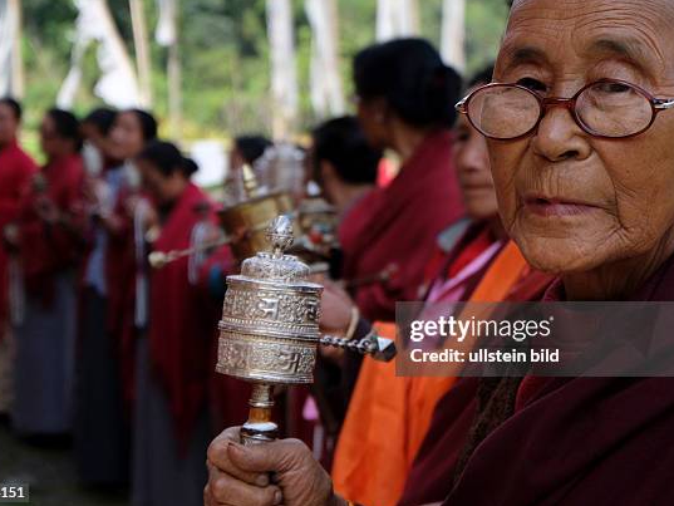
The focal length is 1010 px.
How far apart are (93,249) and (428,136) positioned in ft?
10.5

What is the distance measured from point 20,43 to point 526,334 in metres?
8.89

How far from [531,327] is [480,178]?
1.07 m

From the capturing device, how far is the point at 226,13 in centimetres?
1163

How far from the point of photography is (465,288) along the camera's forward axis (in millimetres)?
2187

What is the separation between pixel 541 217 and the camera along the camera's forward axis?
1.24 m

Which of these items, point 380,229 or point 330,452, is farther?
point 380,229

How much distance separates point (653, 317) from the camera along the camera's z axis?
3.96 feet

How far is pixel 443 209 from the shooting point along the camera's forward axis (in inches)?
133

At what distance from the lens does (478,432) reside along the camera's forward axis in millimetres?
1522

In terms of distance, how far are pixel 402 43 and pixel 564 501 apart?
254 centimetres

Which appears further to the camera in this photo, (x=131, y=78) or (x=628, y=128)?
(x=131, y=78)

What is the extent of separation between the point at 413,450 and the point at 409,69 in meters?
1.69

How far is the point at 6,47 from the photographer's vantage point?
30.2ft

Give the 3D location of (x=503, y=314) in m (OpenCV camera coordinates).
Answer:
(0.27, 0.10, 1.62)

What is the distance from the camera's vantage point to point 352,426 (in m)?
2.26

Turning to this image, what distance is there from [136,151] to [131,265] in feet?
2.57

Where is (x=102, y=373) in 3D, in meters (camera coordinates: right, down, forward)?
(-1.39, 0.71, 5.98)

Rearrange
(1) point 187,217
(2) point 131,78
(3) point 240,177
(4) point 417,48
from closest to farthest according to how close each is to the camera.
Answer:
(3) point 240,177, (4) point 417,48, (1) point 187,217, (2) point 131,78

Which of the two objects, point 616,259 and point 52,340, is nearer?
point 616,259

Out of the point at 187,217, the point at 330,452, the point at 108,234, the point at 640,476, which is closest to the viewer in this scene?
the point at 640,476

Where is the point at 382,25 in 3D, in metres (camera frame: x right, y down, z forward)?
(0.58, -2.90, 12.91)

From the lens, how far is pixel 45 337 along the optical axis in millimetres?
6881
